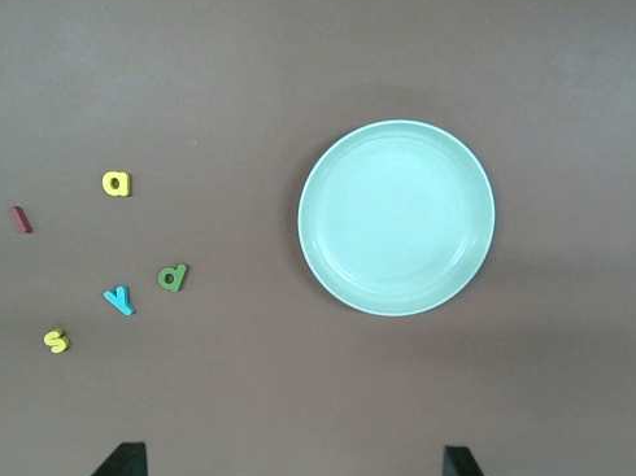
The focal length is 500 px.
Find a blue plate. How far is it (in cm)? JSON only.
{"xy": [397, 200], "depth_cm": 52.1}
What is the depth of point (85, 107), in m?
0.50
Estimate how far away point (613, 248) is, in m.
0.54
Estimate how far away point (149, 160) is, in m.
0.51
